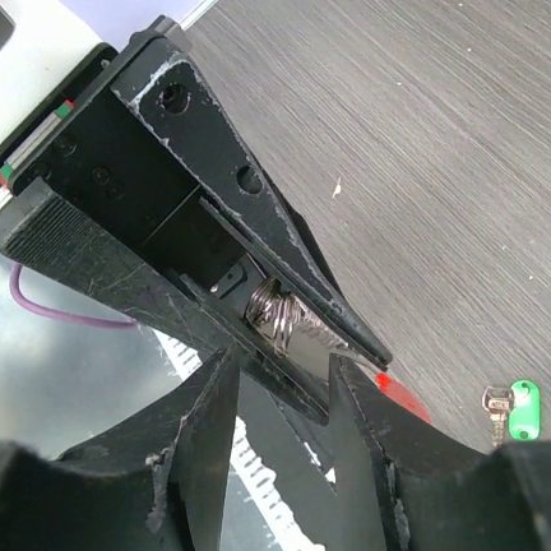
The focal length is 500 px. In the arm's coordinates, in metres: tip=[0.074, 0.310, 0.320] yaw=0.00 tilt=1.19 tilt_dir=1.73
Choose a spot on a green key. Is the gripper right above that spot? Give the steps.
Green key: pixel (524, 417)
Going straight down, the gripper lands at: (308, 377)
Gap right in the image ≈ 0.084 m
Gap up in the image ≈ 0.003 m
Image right, in the arm's axes = (cos(yaw), sin(yaw)) = (cos(0.00), sin(0.00)) = (1.000, 0.000)
Image up, in the arm's axes = (-sin(yaw), cos(yaw)) = (0.000, 1.000)
Move = gap right · image right + gap up · image up = 0.084 · (1.000, 0.000) + 0.003 · (0.000, 1.000) = (0.084, 0.003) m
Target = tip + move = (0.074, 0.310) + (0.084, 0.003) = (0.158, 0.313) m
Length of the move = √(0.084² + 0.003²) = 0.084 m
Lined up (within 0.02 m)? 0.084 ≥ 0.02, so no
